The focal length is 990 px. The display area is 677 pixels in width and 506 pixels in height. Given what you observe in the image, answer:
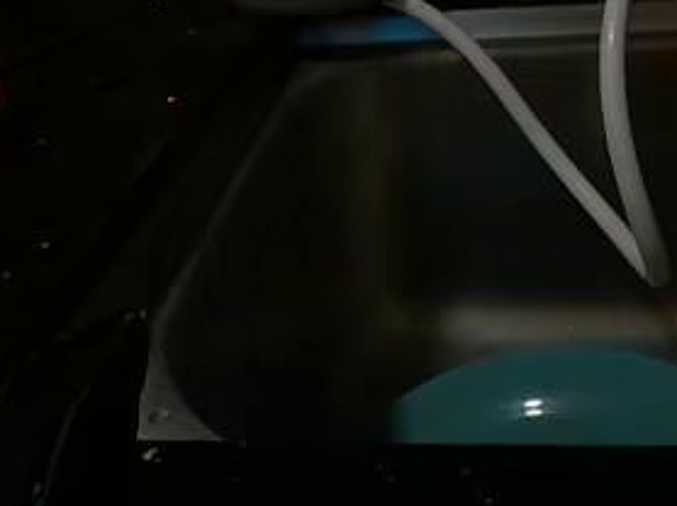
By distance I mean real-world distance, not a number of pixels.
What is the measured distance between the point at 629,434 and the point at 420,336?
168 millimetres

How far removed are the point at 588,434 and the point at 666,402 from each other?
0.138 feet

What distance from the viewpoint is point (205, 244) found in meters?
0.389

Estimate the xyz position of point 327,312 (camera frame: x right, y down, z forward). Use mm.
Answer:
(-6, 33, 557)

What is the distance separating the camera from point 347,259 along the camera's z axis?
0.569 meters

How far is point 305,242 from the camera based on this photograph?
0.522m

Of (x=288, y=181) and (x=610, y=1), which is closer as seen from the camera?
(x=610, y=1)

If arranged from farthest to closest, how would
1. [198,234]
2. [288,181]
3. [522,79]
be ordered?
[522,79] > [288,181] > [198,234]

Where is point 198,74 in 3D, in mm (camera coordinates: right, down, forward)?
(-68, -87, 470)

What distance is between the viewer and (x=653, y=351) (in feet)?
1.981

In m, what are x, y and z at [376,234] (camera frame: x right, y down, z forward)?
(0.023, -0.012, 0.579)

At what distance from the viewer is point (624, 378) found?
50.5 centimetres

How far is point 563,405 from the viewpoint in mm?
512

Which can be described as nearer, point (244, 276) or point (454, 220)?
point (244, 276)

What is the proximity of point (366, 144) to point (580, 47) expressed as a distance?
13.7cm

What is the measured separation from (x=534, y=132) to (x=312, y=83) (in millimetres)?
129

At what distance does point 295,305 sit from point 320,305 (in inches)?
1.80

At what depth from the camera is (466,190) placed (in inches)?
23.28

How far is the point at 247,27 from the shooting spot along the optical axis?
20.88 inches

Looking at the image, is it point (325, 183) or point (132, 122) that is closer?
point (132, 122)

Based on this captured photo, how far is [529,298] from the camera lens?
0.620 metres

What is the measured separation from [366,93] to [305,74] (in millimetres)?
37

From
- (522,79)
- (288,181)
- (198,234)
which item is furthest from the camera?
(522,79)
